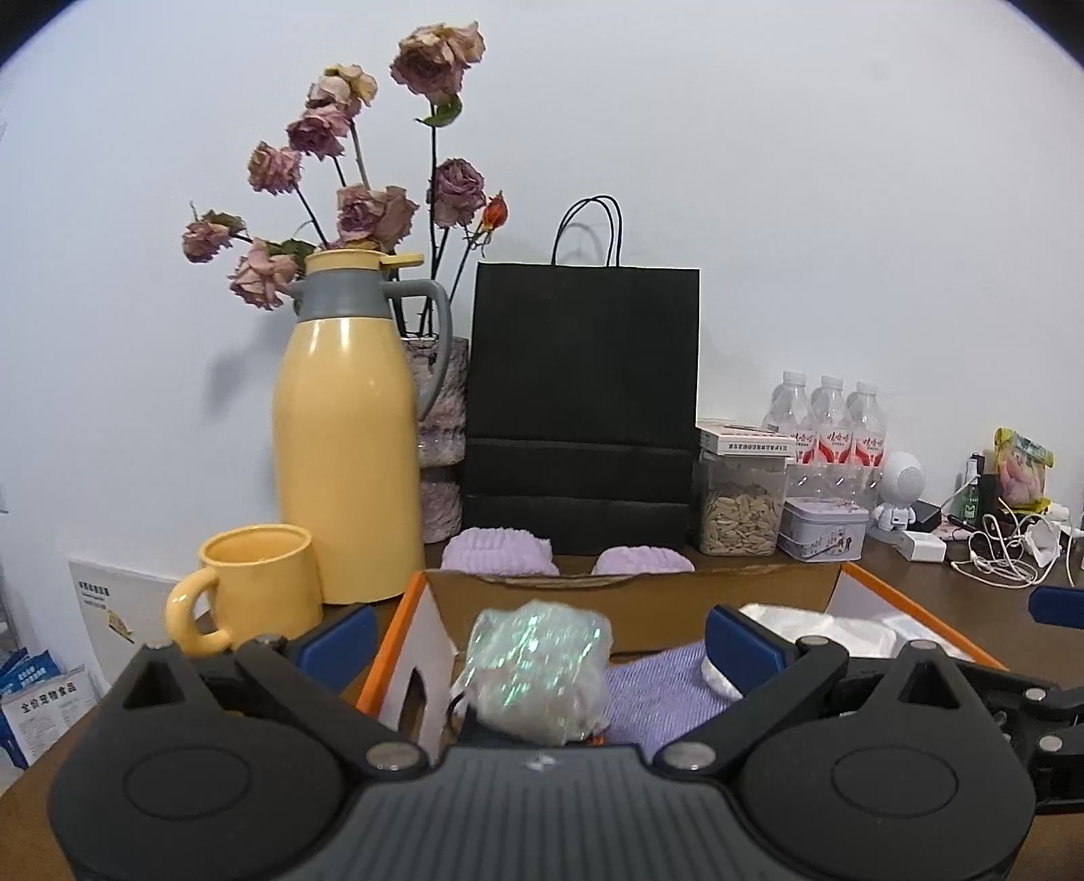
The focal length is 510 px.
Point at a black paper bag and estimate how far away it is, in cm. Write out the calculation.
Position in the image: (582, 406)
Opposite edges: (469, 369), (695, 379)
Size in pixels = √((695 - 469)² + (379 - 369)²) = 226 px
Real size ≈ 24.9 cm
Depth = focal length × real size / size in pixels = 510 × 24.9 / 226 = 56.2 cm
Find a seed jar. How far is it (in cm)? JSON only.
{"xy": [742, 501], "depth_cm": 54.9}
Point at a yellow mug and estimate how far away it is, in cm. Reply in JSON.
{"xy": [254, 589], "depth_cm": 31.3}
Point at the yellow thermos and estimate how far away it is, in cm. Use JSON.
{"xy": [342, 434], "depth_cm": 39.1}
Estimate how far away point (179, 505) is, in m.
0.710
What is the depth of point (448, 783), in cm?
5.2
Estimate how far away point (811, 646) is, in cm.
9.1
